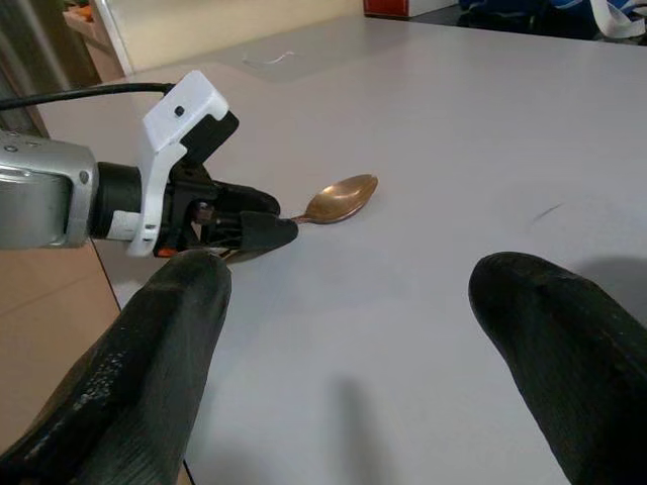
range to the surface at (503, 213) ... 30 cm.
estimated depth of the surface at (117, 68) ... 80 cm.
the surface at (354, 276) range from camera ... 27 cm.
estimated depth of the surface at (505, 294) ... 9 cm.
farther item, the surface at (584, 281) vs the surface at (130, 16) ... The surface at (130, 16).
